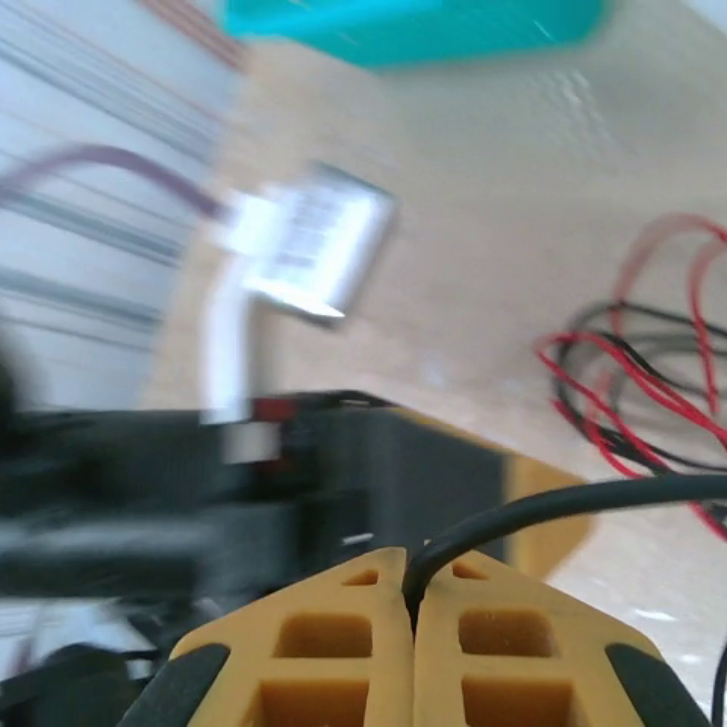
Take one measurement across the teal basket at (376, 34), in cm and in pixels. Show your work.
Real size ~ 22.3 cm
Edge pixels: (230, 34), (588, 34)
Size in pixels = 588 - 230 = 358 px
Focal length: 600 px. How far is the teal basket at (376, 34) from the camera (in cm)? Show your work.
Depth = focal length * real size / size in pixels = 600 * 22.3 / 358 = 37.4 cm
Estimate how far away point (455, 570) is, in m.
0.084
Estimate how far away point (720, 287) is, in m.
0.276
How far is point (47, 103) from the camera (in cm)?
52.2
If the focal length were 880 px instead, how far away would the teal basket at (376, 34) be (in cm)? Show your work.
Depth = focal length * real size / size in pixels = 880 * 22.3 / 358 = 54.8 cm
